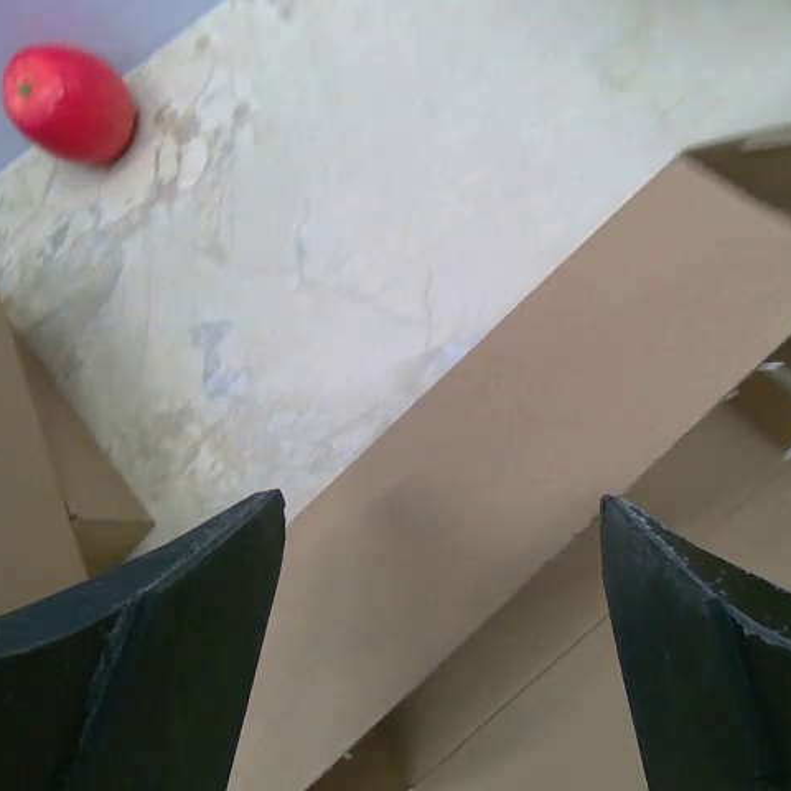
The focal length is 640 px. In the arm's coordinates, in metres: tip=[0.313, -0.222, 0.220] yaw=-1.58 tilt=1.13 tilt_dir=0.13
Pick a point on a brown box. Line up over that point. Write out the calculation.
Brown box: at (20, 457)
Where the gripper would land: (491, 523)
Offset right in the picture ≈ -0.272 m
Offset up in the picture ≈ 0.044 m
Picture right, in the arm's axes = (cos(yaw), sin(yaw)) = (cos(-1.58), sin(-1.58)) = (-0.009, -1.000)
Picture up, in the arm's axes = (-sin(yaw), cos(yaw)) = (1.000, -0.009)
Move = offset right · picture right + offset up · picture up = -0.272 · (-0.009, -1.000) + 0.044 · (1.000, -0.009) = (0.046, 0.272) m
Goal = tip + move = (0.313, -0.222) + (0.046, 0.272) = (0.359, 0.050) m
Distance to move = √(0.046² + 0.272²) = 0.276 m
Lined up to begin with (within 0.02 m)? 0.276 ≥ 0.02, so no
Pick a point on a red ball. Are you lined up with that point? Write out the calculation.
Red ball: at (66, 99)
Where the gripper would land: (491, 523)
Offset right in the picture ≈ -0.312 m
Offset up in the picture ≈ 0.292 m
Picture right, in the arm's axes = (cos(yaw), sin(yaw)) = (cos(-1.58), sin(-1.58)) = (-0.009, -1.000)
Picture up, in the arm's axes = (-sin(yaw), cos(yaw)) = (1.000, -0.009)
Move = offset right · picture right + offset up · picture up = -0.312 · (-0.009, -1.000) + 0.292 · (1.000, -0.009) = (0.295, 0.309) m
Goal = tip + move = (0.313, -0.222) + (0.295, 0.309) = (0.608, 0.087) m
Distance to move = √(0.295² + 0.309²) = 0.427 m
Lined up (within 0.02 m)? 0.427 ≥ 0.02, so no
